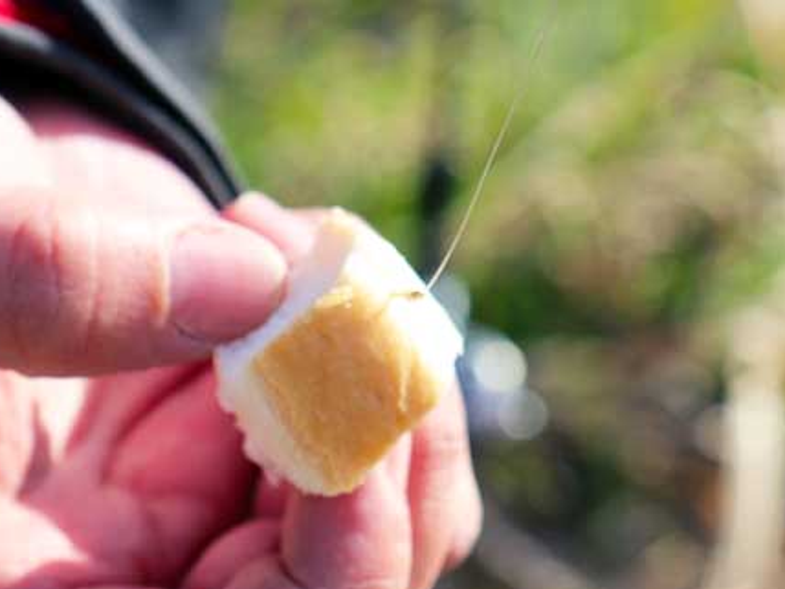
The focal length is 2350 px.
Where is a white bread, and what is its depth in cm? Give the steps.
Position in the image: (340, 362)
Endpoints: (281, 476), (395, 252)
Apparent size = sqrt((395 - 281)^2 + (476 - 252)^2) = 251 px
Actual size ≈ 2.9 cm
Distance from the camera = focal length * actual size / apparent size = 2350 * 2.9 / 251 = 27.2 cm
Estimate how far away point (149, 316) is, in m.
0.266
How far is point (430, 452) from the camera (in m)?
0.297
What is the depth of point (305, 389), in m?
0.273
